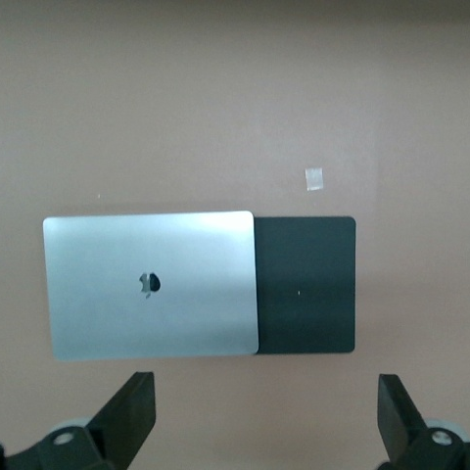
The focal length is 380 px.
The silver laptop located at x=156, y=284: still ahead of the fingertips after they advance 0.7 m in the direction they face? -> no
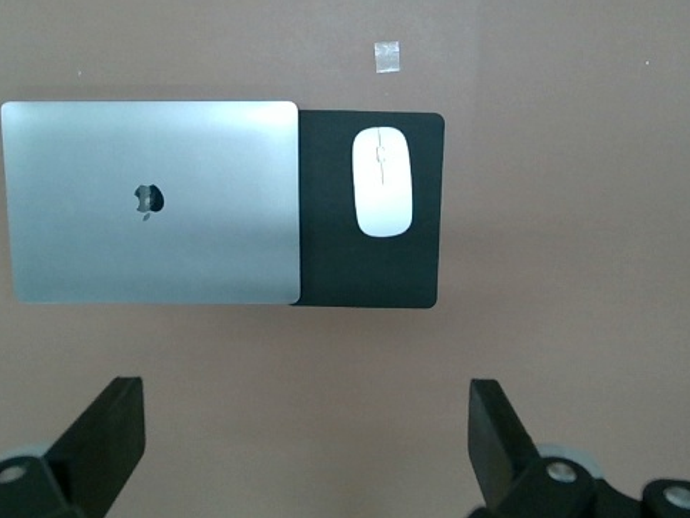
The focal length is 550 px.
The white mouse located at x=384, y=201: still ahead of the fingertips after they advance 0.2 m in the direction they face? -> yes
